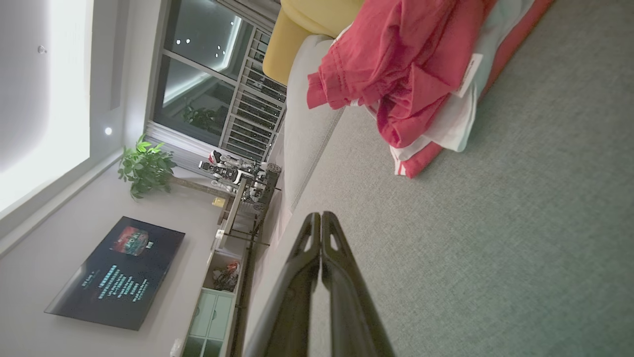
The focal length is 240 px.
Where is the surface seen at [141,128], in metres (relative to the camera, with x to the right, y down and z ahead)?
(-2.638, -1.049, 3.599)

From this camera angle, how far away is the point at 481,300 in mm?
136

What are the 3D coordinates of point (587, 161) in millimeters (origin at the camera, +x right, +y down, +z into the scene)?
(127, -17, 109)

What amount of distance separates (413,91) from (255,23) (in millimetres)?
3957

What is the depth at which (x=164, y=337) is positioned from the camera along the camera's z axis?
220.1 centimetres

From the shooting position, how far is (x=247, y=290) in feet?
8.942

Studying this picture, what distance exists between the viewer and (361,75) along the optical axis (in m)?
0.184

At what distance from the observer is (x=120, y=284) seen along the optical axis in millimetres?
2332

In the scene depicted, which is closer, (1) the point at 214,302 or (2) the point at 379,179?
(2) the point at 379,179

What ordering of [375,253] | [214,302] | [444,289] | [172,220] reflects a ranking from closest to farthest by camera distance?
[444,289] < [375,253] < [214,302] < [172,220]

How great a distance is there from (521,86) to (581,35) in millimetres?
35

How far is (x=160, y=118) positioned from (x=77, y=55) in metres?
1.768

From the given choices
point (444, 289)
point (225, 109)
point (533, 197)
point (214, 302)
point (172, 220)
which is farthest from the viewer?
point (225, 109)

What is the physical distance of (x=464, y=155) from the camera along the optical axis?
0.166 meters

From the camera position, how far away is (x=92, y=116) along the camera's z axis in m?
2.897

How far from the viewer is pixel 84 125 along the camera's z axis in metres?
2.742

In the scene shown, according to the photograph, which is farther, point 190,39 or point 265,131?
point 265,131

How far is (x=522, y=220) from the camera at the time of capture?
12.7 cm

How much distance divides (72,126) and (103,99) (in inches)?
23.77

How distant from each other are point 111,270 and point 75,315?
1.598 feet

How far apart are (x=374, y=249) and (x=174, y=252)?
125.70 inches

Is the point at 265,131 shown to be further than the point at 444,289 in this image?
Yes

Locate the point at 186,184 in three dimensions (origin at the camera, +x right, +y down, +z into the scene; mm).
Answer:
(-2011, -213, 3736)
